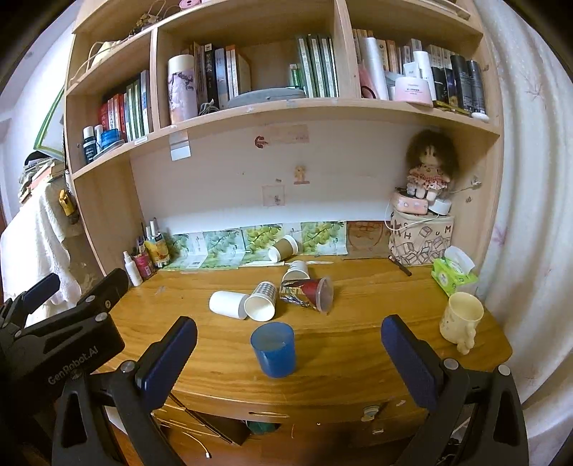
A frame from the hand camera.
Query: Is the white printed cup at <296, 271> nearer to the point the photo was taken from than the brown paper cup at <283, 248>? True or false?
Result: True.
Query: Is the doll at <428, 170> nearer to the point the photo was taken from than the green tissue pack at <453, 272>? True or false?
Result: False.
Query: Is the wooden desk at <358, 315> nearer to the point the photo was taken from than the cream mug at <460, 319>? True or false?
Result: False.
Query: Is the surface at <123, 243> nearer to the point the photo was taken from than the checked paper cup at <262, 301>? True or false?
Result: False.
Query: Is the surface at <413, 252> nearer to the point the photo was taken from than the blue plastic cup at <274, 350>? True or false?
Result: False.
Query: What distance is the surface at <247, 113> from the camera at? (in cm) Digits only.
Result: 32.6
